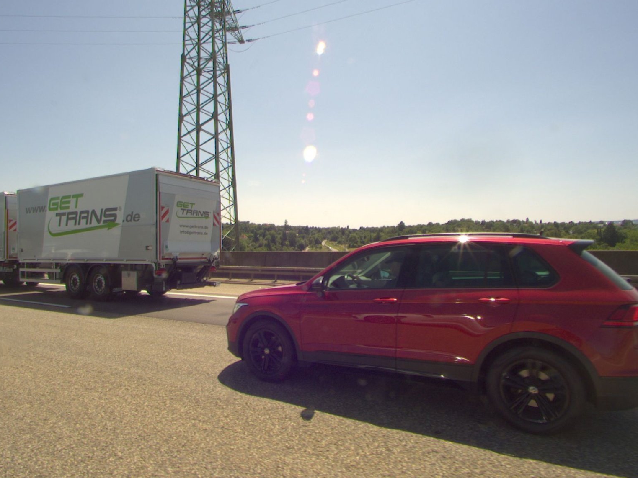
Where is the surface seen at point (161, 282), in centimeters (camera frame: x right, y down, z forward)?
(-436, 115, 1106)

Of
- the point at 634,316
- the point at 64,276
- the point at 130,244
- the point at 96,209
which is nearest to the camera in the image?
the point at 634,316

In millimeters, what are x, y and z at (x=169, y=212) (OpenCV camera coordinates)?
(-4088, -683, 10959)

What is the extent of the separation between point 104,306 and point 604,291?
11.1 meters

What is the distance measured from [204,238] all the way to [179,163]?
142 ft

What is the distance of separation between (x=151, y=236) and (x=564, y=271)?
9375mm

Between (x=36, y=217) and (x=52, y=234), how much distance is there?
100 centimetres

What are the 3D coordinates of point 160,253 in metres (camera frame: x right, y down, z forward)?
(-4.26, 0.37, 10.77)

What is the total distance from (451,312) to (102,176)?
11424 mm

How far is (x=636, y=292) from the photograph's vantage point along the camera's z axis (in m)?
3.40

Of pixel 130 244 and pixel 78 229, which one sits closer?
pixel 130 244

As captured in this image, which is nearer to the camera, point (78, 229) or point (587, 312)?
point (587, 312)

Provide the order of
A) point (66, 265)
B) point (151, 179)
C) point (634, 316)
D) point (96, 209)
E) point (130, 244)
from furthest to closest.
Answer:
point (66, 265) → point (96, 209) → point (130, 244) → point (151, 179) → point (634, 316)

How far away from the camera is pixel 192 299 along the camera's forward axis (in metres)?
12.5

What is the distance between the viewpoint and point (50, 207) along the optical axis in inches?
516

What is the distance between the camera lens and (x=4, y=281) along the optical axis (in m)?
18.9

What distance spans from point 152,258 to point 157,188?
1833 millimetres

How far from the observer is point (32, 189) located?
13580mm

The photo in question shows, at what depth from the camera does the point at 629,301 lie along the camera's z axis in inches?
128

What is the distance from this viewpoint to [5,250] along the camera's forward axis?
14.6m

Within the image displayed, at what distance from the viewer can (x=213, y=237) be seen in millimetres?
12611

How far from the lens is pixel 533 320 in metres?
3.45

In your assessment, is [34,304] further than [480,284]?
Yes
